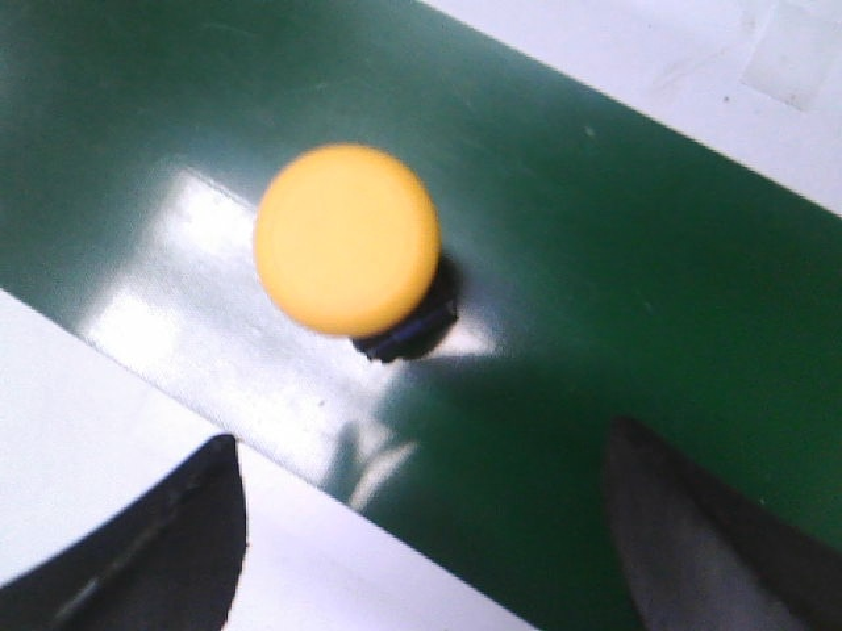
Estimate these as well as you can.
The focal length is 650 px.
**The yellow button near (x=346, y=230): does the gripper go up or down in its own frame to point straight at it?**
up

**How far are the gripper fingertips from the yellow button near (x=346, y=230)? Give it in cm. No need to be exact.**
5 centimeters

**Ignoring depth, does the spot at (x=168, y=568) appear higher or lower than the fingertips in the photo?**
lower

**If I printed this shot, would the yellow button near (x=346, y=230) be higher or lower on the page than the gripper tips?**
higher

